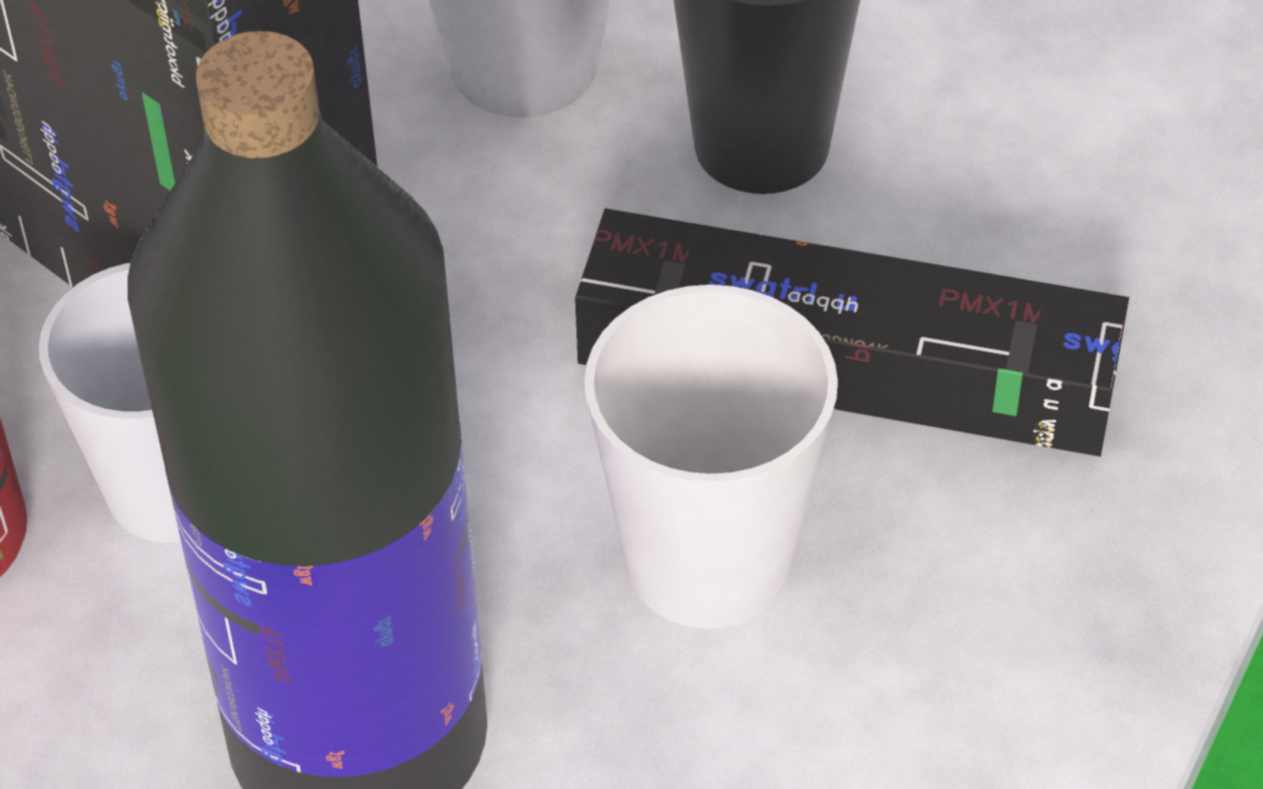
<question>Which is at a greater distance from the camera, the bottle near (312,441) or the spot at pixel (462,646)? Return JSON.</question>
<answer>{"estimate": "spot at pixel (462,646)"}</answer>
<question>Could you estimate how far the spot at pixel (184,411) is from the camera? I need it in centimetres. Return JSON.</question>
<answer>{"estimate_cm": 81.8}</answer>
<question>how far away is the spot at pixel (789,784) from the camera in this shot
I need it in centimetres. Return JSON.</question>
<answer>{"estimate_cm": 99.1}</answer>
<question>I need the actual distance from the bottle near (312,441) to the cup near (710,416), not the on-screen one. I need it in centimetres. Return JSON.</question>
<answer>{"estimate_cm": 24.8}</answer>
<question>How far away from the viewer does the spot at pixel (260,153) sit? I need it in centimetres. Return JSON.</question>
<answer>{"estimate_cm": 76.6}</answer>
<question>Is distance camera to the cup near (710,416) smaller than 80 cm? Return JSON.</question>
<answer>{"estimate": false}</answer>
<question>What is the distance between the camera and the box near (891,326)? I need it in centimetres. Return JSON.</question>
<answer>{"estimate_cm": 106.3}</answer>
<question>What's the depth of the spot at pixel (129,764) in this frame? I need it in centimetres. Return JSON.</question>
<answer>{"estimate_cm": 99.9}</answer>
